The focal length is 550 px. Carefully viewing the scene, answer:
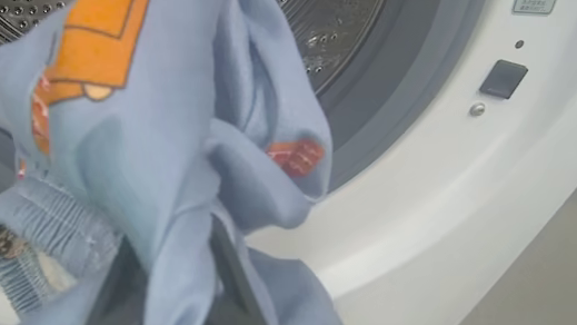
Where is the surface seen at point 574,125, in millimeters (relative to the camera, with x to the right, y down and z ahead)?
(164, -23, 350)

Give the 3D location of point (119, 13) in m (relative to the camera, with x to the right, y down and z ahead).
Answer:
(-0.030, -0.026, 0.093)

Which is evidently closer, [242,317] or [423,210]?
[242,317]

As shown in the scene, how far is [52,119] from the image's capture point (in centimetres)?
8.7

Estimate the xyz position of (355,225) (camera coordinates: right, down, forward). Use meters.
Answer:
(0.043, 0.042, 0.387)

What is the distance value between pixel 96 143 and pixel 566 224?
1312mm

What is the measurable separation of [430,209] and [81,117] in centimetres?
32.7

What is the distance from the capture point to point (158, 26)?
95 mm

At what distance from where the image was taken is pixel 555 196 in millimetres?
391

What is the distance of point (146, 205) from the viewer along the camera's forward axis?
8.2 cm

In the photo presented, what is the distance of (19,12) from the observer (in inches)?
20.64

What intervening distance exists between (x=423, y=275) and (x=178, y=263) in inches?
14.01

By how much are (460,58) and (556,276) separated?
0.888 m

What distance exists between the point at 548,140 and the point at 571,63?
0.048 m

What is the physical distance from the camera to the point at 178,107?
93 mm

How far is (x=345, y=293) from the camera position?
0.401 metres

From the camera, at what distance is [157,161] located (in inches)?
3.33

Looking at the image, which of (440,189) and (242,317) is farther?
(440,189)

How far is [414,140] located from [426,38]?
0.071 meters

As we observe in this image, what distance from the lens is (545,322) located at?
95.9 cm
